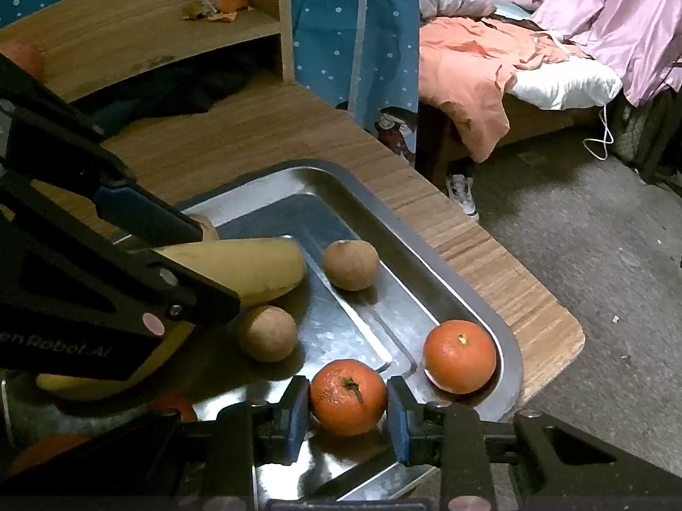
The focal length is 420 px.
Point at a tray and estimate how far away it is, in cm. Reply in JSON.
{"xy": [313, 203], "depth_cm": 26.0}
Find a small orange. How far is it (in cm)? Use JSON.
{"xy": [459, 351], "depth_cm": 16.9}
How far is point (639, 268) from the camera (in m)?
1.212
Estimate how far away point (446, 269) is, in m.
0.211
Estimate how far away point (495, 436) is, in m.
0.090
